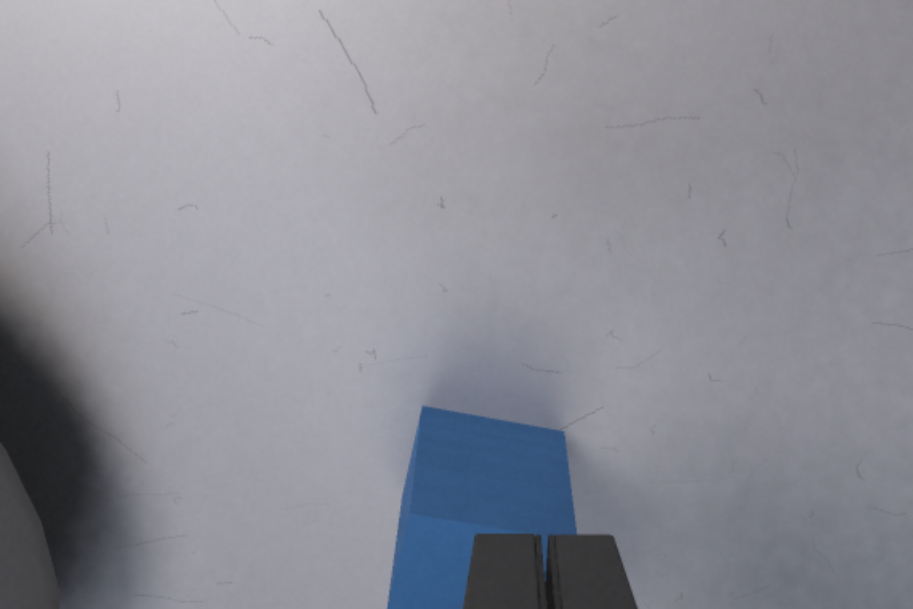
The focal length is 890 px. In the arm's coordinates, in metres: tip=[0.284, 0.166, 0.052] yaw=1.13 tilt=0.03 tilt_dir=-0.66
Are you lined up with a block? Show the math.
Block: pixel (470, 499)
Where the gripper would land: (524, 338)
Error right in the image ≈ -0.011 m
Error up in the image ≈ -0.019 m
Image right, in the arm's axes = (cos(yaw), sin(yaw)) = (cos(1.13), sin(1.13)) = (0.427, 0.904)
Image up, in the arm's axes = (-sin(yaw), cos(yaw)) = (-0.904, 0.427)
Move = error right · image right + error up · image up = -0.011 · (0.427, 0.904) + (-0.019) · (-0.904, 0.427) = (0.012, -0.018) m
Target = tip + move = (0.284, 0.166) + (0.012, -0.018) = (0.296, 0.148) m
Length of the move = √(0.012² + (-0.018)²) = 0.022 m
Lined up (within 0.02 m)? 0.022 ≥ 0.02, so no
